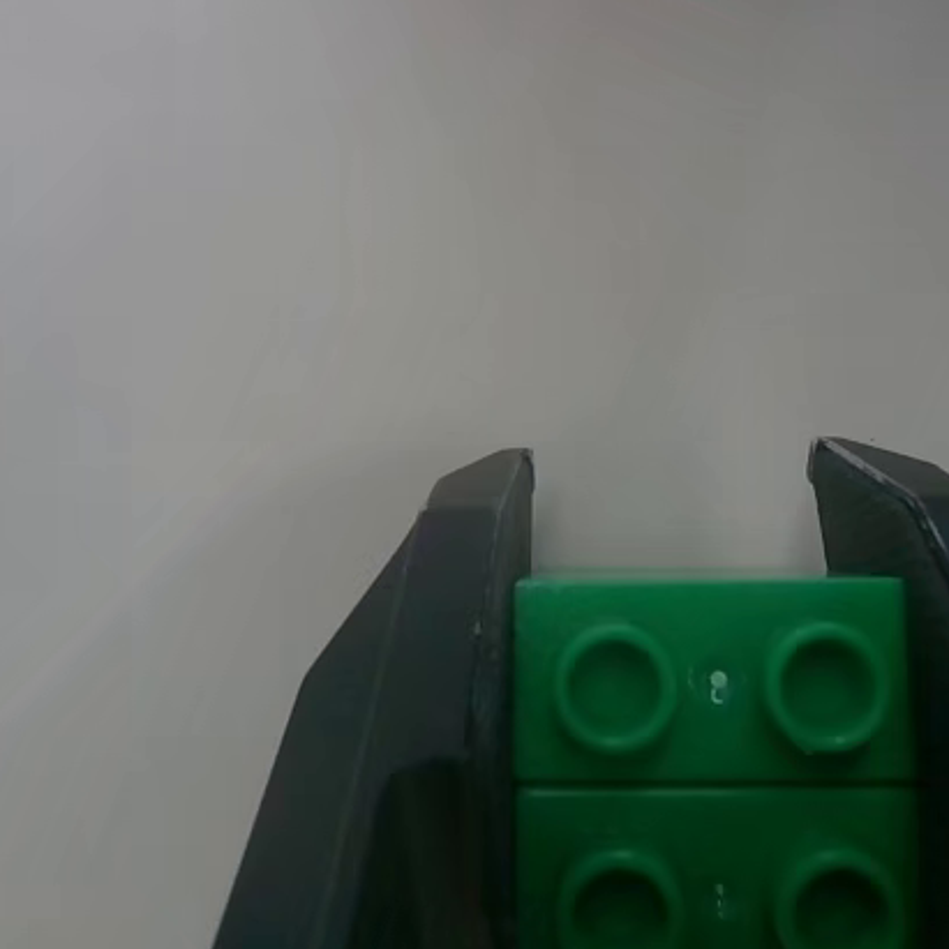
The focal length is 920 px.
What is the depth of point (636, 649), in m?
0.072
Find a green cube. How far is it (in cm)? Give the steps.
Pixel: (649, 680)
Edges: (713, 784), (715, 578)
Apparent size = √((715 − 713)² + (784 − 578)²) = 206 px
Physical size ≈ 1.6 cm
Distance = focal length × physical size ÷ apparent size = 920 × 1.6 ÷ 206 = 7.1 cm
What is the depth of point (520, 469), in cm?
10.0
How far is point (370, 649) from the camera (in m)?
0.064
